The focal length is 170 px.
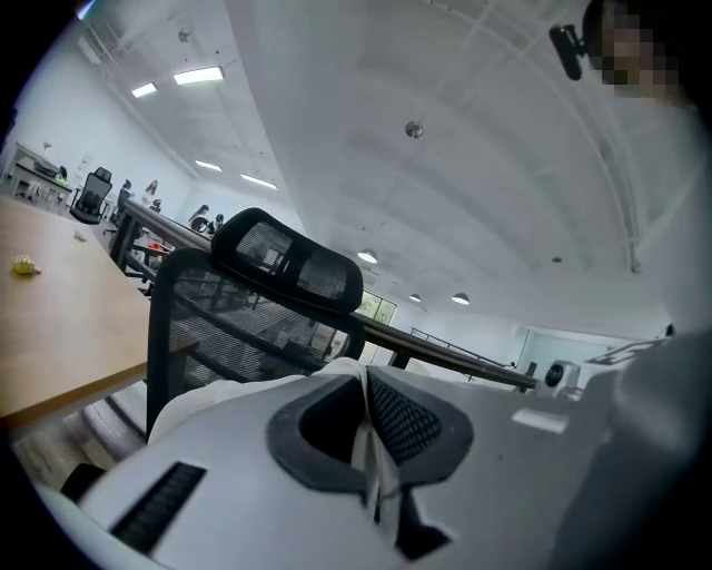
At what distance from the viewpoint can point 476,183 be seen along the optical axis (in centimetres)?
217.1

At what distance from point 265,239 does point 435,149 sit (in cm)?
290.4

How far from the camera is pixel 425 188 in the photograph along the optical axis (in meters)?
2.856

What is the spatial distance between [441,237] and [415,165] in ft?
6.671

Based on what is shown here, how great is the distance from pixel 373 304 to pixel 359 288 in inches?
245.47

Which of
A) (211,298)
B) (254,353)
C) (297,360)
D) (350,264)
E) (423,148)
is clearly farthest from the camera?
(423,148)

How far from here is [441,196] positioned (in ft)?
9.348

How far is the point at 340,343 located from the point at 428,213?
3800mm

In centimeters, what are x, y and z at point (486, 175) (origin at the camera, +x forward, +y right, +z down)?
(194.1, 200.0, -166.8)

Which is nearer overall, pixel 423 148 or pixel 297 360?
pixel 297 360

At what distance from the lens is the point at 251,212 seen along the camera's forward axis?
11.94 inches

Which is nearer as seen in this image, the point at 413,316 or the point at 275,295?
the point at 275,295

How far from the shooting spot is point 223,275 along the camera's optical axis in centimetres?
29.0

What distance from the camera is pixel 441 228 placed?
3.661 metres

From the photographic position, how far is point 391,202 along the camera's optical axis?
11.708 feet

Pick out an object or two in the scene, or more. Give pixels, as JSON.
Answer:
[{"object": "bag", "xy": [364, 445]}]

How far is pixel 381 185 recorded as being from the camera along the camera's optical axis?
10.676 ft

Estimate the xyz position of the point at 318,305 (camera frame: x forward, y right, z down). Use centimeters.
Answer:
(40.6, -9.4, 5.5)
